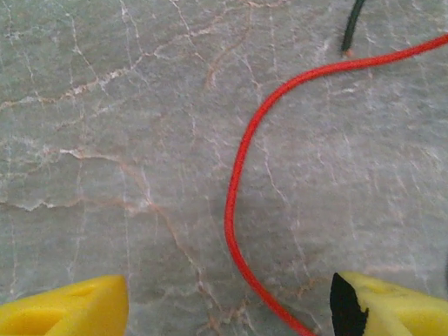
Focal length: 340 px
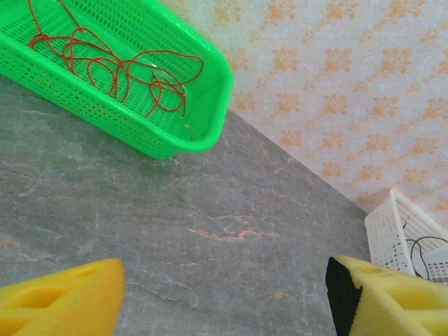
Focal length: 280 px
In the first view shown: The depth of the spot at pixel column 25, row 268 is 13.1 centimeters.
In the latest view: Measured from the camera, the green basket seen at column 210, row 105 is 46.0 centimeters away.
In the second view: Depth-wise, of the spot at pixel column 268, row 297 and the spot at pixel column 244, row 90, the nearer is the spot at pixel column 268, row 297.
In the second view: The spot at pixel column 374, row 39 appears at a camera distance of 46.5 centimeters.
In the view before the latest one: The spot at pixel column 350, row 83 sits 12.9 centimeters from the camera.
